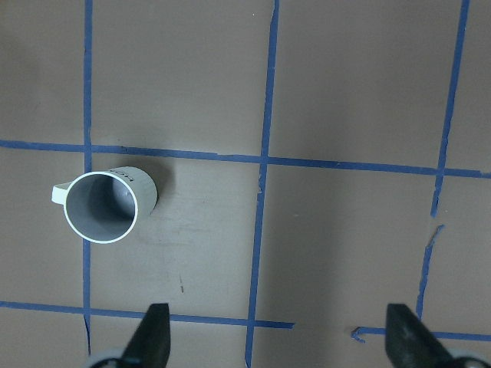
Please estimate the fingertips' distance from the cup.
38.4 centimeters

